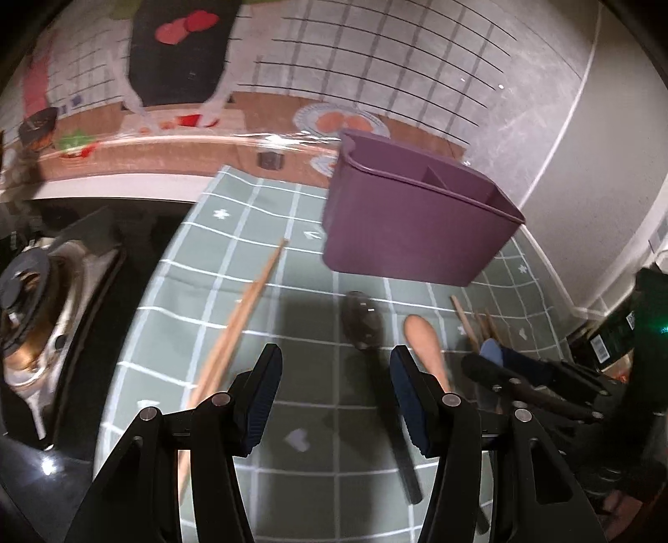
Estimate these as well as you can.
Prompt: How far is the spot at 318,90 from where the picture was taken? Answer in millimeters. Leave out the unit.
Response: 234

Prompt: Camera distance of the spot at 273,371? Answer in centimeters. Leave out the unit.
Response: 10.1

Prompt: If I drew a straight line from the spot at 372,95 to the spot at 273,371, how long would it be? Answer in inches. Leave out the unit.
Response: 11.7

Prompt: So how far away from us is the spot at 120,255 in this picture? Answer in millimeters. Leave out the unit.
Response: 173

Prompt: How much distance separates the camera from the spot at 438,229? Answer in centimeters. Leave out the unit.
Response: 20.0

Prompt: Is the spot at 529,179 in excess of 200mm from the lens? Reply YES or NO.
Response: YES

